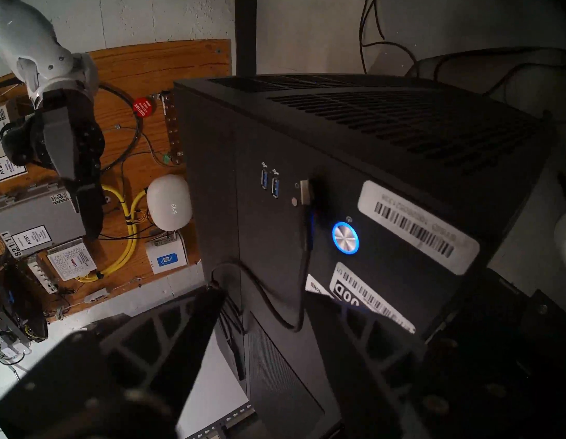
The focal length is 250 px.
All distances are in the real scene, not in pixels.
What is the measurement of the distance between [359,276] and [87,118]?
12.76 inches

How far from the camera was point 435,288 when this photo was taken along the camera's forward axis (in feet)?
0.317

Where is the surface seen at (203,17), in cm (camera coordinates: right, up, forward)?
(-32.3, 85.3, 94.4)

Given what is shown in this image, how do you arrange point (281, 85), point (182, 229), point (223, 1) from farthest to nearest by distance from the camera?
1. point (182, 229)
2. point (223, 1)
3. point (281, 85)

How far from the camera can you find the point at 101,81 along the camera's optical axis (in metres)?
0.820

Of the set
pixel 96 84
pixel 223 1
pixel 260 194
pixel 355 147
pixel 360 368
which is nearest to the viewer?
pixel 360 368

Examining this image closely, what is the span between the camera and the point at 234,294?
0.339 m

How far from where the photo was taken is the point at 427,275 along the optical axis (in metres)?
0.098

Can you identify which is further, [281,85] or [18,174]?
[18,174]

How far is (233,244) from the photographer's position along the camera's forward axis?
27.9 cm

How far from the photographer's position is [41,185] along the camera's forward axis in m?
0.786

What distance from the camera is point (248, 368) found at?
1.420ft

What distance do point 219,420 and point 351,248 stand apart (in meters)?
1.400

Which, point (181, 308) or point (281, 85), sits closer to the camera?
point (181, 308)

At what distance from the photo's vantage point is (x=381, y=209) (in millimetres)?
107

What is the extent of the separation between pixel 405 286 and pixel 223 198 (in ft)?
0.639

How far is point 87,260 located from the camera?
1.058 metres

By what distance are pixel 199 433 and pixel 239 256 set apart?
1.274m

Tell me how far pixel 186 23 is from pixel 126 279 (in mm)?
1316

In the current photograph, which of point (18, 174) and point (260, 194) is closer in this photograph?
point (260, 194)

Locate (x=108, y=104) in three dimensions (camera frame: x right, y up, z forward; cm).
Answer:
(-67.9, 45.9, 87.7)

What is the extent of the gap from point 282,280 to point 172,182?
107.5 cm

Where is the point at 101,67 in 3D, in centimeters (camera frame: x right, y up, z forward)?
(-67.0, 57.7, 79.6)
